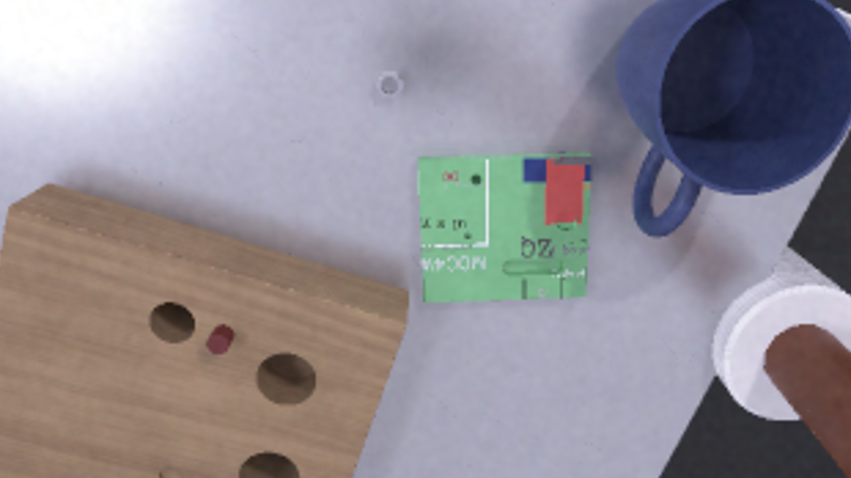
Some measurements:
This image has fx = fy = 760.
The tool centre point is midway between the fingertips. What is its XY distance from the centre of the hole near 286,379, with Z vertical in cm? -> 14
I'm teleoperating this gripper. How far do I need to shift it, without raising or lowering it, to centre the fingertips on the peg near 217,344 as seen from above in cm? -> 14
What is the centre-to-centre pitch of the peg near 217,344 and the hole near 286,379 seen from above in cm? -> 4
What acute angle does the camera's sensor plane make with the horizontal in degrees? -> 20
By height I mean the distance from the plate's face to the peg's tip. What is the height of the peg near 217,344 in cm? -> 1
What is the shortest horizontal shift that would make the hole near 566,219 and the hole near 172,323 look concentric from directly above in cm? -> 21
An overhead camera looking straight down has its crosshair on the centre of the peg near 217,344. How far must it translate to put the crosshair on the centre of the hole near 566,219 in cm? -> 19
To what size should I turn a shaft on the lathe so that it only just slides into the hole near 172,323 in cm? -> 2
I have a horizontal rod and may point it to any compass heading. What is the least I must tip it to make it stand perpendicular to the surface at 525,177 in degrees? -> 90
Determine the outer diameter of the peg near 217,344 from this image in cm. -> 1
